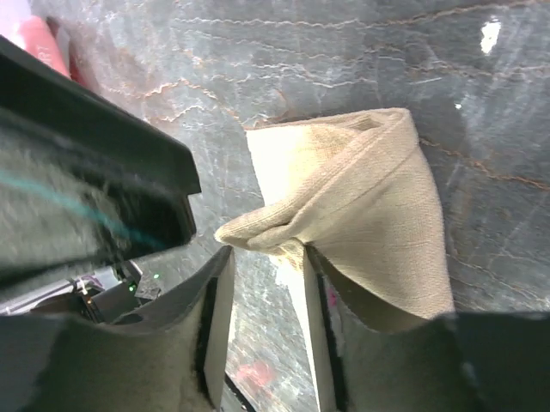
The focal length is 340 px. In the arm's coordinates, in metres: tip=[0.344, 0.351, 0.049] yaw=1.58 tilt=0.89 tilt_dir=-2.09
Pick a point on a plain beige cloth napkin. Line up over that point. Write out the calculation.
Plain beige cloth napkin: pixel (346, 180)
Spot straight below the gripper: (320, 225)
Offset right in the picture ≈ 0.035 m
Offset up in the picture ≈ 0.045 m
Picture right, in the arm's axes = (cos(yaw), sin(yaw)) = (cos(1.58), sin(1.58)) = (-0.009, 1.000)
Picture up, in the arm's axes = (-sin(yaw), cos(yaw)) = (-1.000, -0.009)
Move = offset right × picture right + offset up × picture up = 0.035 × (-0.009, 1.000) + 0.045 × (-1.000, -0.009) = (-0.045, 0.035) m
Target = tip + move = (0.344, 0.351) + (-0.045, 0.035) = (0.299, 0.386) m
Length of the move = √((-0.045)² + 0.035²) = 0.057 m
Already lined up (within 0.02 m)? 0.057 ≥ 0.02, so no
